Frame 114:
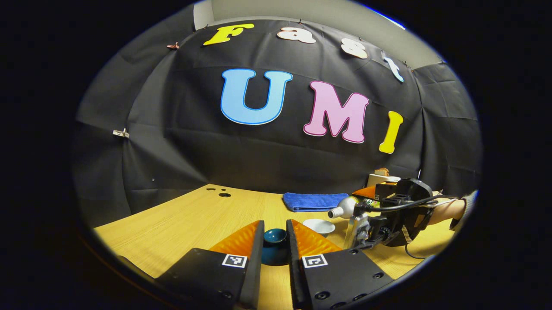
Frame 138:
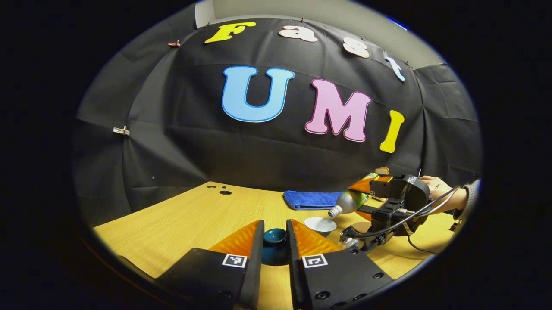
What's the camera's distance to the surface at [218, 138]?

Roughly 58.9 centimetres from the viewpoint.

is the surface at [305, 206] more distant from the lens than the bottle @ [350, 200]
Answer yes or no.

Yes

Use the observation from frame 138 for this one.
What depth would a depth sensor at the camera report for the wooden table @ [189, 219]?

About 25.1 centimetres.

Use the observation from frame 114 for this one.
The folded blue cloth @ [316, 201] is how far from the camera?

Depth: 50.6 centimetres.

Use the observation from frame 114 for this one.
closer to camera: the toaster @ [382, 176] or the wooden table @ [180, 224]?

Pretty sure it's the wooden table.

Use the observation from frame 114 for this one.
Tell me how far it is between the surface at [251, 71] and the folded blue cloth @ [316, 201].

roughly 72.9 centimetres

